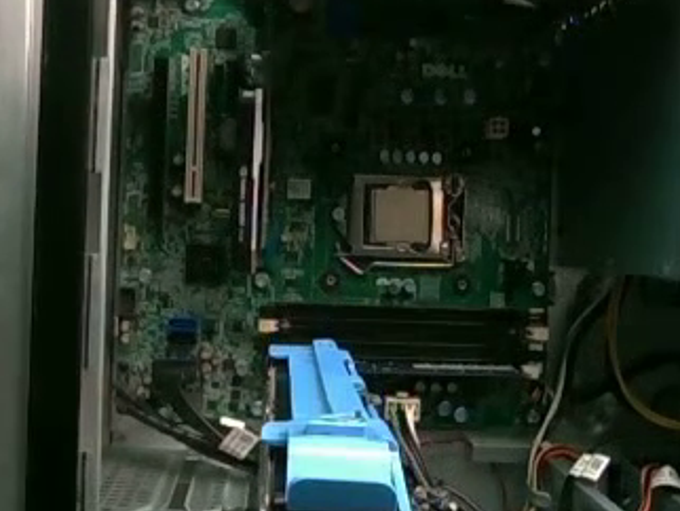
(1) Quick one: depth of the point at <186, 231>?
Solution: about 46.6 centimetres
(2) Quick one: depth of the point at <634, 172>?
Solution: about 39.5 centimetres
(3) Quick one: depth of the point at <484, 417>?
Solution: about 48.5 centimetres
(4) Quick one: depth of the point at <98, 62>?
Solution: about 31.2 centimetres
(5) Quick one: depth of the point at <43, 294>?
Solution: about 30.9 centimetres
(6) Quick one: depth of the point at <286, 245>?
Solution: about 47.1 centimetres
